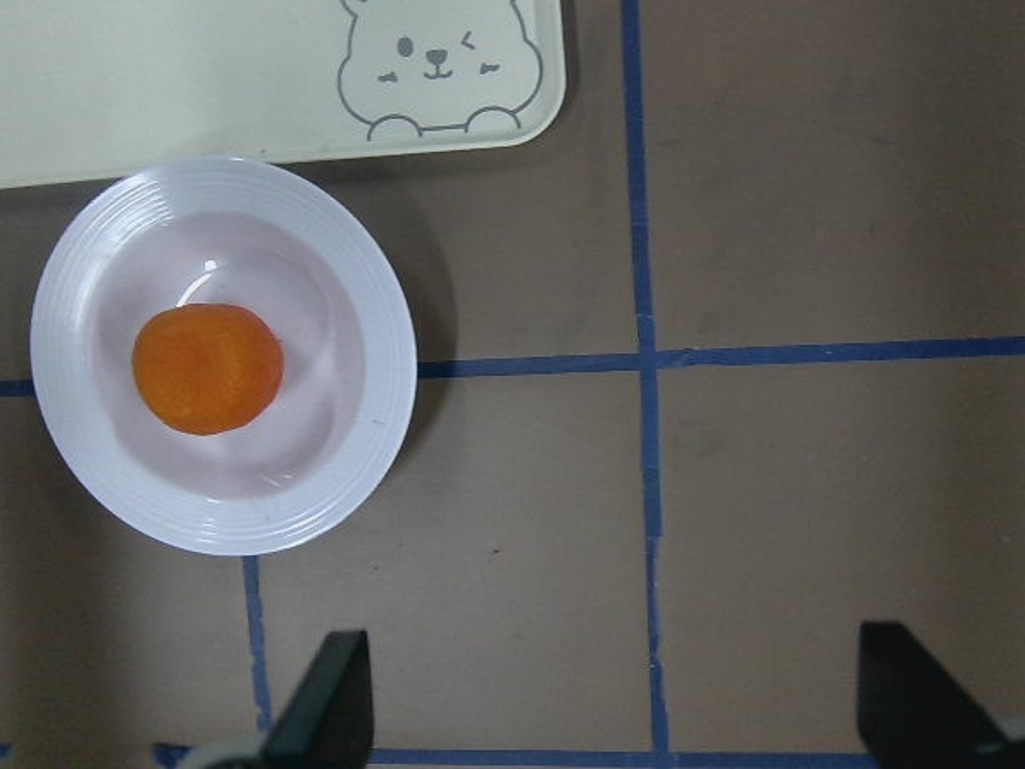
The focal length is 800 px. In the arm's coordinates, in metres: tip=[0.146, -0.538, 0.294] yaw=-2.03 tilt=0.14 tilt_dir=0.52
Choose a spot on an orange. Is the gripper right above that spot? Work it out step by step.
Orange: at (207, 359)
Spot straight below the gripper: (631, 436)
Error right in the image ≈ -0.212 m
Error up in the image ≈ 0.051 m
Image right, in the arm's axes = (cos(yaw), sin(yaw)) = (cos(-2.03), sin(-2.03)) = (-0.443, -0.896)
Image up, in the arm's axes = (-sin(yaw), cos(yaw)) = (0.896, -0.443)
Move = error right · image right + error up · image up = -0.212 · (-0.443, -0.896) + 0.051 · (0.896, -0.443) = (0.140, 0.167) m
Target = tip + move = (0.146, -0.538) + (0.140, 0.167) = (0.286, -0.371) m
Length of the move = √(0.140² + 0.167²) = 0.218 m
Lined up (within 0.02 m)? 0.218 ≥ 0.02, so no
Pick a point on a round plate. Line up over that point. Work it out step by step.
Round plate: at (211, 230)
Spot straight below the gripper: (631, 436)
Error right in the image ≈ -0.233 m
Error up in the image ≈ 0.122 m
Image right, in the arm's axes = (cos(yaw), sin(yaw)) = (cos(-2.03), sin(-2.03)) = (-0.443, -0.896)
Image up, in the arm's axes = (-sin(yaw), cos(yaw)) = (0.896, -0.443)
Move = error right · image right + error up · image up = -0.233 · (-0.443, -0.896) + 0.122 · (0.896, -0.443) = (0.213, 0.155) m
Target = tip + move = (0.146, -0.538) + (0.213, 0.155) = (0.359, -0.383) m
Length of the move = √(0.213² + 0.155²) = 0.263 m
Lined up before moving (within 0.02 m)? 0.263 ≥ 0.02, so no
